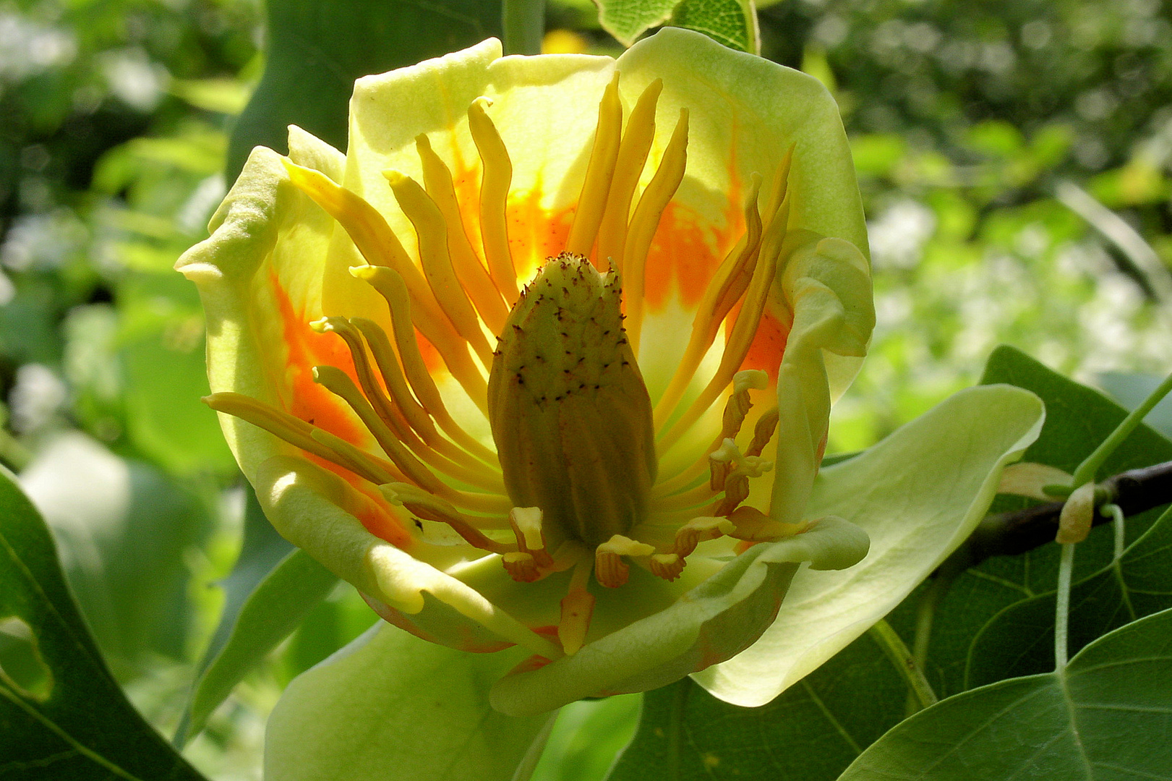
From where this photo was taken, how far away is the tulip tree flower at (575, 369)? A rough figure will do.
About 14 centimetres from the camera.
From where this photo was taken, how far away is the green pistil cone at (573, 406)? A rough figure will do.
About 14 centimetres from the camera.
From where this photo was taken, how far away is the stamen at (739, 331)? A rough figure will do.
About 14 centimetres from the camera.
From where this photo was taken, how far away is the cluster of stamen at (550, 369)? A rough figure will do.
About 14 centimetres from the camera.
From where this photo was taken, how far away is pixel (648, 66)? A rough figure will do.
About 14 centimetres from the camera.
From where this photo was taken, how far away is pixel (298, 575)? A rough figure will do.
About 15 centimetres from the camera.
